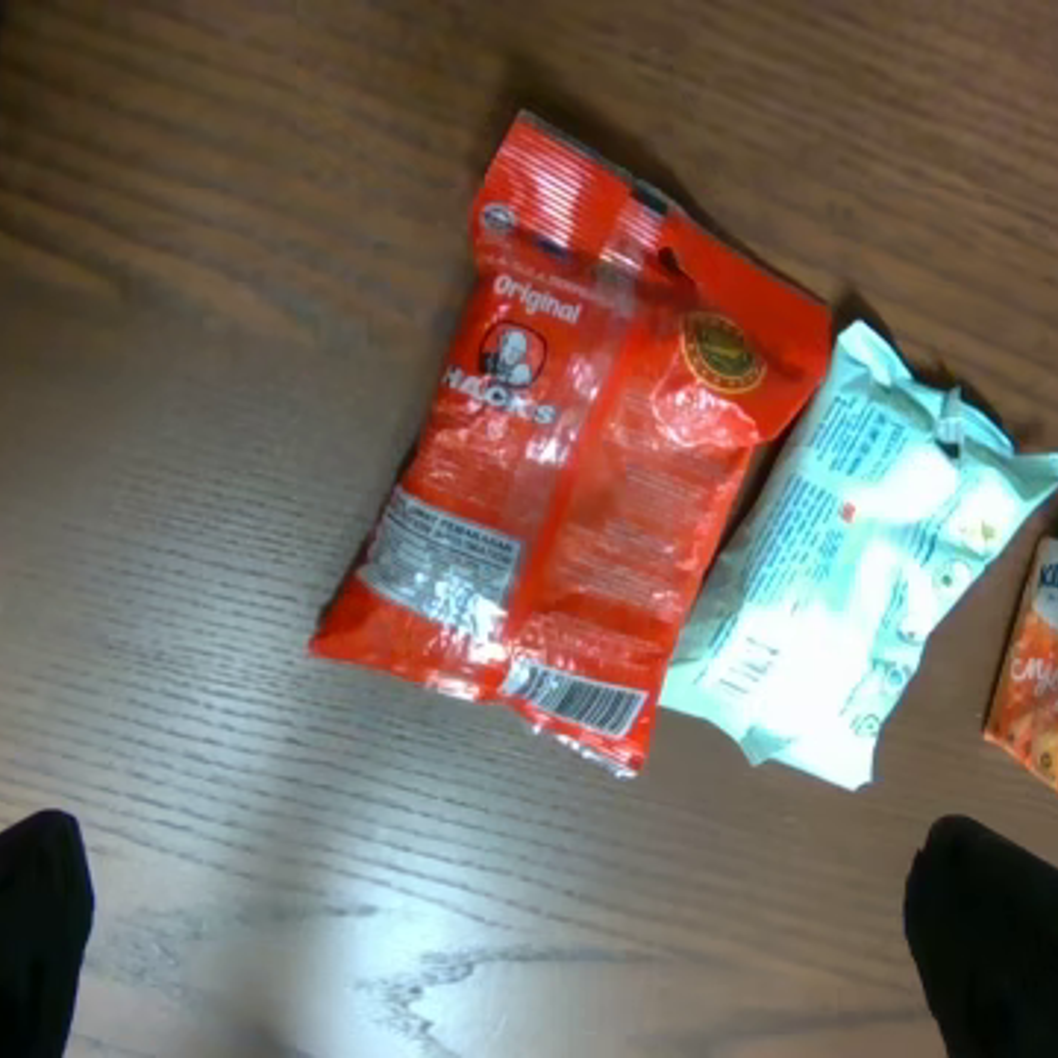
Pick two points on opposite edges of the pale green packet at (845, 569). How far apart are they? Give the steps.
True size ≈ 12.7 cm
Opposite edges: (737, 738), (958, 394)
Size in the image = sqrt((958 - 737)^2 + (738 - 394)^2) = 409 px
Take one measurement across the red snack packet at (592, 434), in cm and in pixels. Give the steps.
True size ≈ 15.0 cm
Opposite edges: (491, 696), (680, 209)
Size in the image = sqrt((680 - 491)^2 + (696 - 209)^2) = 522 px
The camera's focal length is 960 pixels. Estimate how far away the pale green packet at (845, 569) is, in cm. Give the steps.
Distance = focal length * true size / size in the image = 960 * 12.7 / 409 = 29.8 cm
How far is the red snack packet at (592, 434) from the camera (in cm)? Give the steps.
Distance = focal length * true size / size in the image = 960 * 15.0 / 522 = 27.6 cm
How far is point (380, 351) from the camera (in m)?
0.288
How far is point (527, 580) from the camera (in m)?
0.272
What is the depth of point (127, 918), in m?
0.324
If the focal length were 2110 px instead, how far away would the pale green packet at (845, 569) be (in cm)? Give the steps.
Distance = focal length * true size / size in the image = 2110 * 12.7 / 409 = 65.5 cm
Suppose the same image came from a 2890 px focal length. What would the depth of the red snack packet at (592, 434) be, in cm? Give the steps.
Distance = focal length * true size / size in the image = 2890 * 15.0 / 522 = 83.0 cm
